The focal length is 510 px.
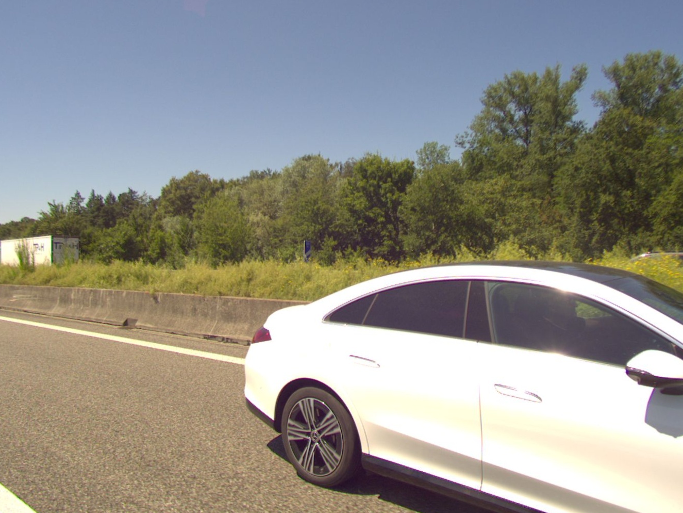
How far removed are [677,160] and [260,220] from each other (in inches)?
1561

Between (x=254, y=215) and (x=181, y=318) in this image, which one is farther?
(x=254, y=215)

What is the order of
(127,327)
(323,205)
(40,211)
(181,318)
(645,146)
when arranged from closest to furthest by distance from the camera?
(181,318) < (127,327) < (323,205) < (645,146) < (40,211)

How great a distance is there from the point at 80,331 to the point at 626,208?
57030mm

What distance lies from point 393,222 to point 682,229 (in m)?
28.0

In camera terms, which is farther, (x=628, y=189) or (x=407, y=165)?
(x=628, y=189)

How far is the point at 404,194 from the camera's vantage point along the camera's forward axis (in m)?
40.5

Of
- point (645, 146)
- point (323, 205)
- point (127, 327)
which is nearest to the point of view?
point (127, 327)

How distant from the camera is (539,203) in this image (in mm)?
36244

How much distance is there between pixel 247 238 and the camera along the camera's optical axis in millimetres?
44917

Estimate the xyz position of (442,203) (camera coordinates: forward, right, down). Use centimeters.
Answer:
(3343, 645, -331)

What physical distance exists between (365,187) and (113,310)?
98.1ft

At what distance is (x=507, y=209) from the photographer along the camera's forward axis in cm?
3539

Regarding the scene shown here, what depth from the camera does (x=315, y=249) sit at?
39879 mm

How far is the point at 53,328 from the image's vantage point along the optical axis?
1164 centimetres

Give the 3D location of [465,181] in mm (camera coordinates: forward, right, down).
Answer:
(33041, 7792, -4609)

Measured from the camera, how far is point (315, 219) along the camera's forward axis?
39778 millimetres

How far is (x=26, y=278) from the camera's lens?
16.8m

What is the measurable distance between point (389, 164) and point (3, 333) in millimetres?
32859

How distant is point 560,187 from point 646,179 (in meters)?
14.5

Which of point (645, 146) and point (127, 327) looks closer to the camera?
point (127, 327)

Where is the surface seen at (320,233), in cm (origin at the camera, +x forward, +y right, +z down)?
(3905, -164, -174)

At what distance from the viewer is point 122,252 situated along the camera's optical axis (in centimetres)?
5594
